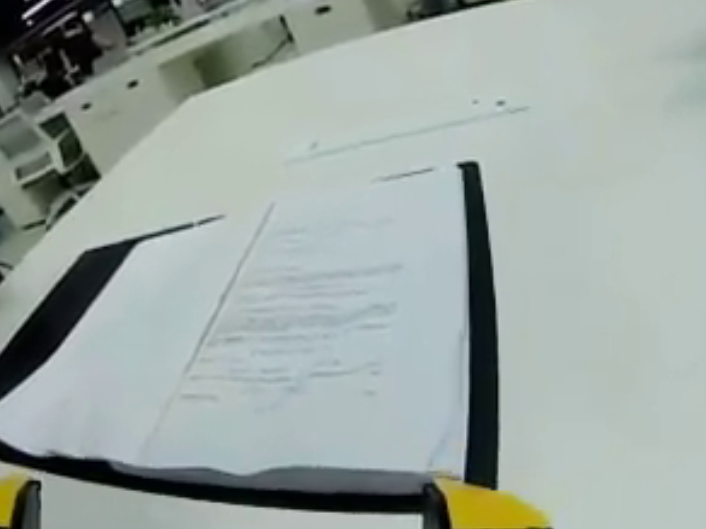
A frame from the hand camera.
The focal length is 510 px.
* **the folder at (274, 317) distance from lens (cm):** 35.1
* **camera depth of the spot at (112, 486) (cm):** 27.0
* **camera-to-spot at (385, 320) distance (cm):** 31.5
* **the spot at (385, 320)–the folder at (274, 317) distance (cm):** 8.3
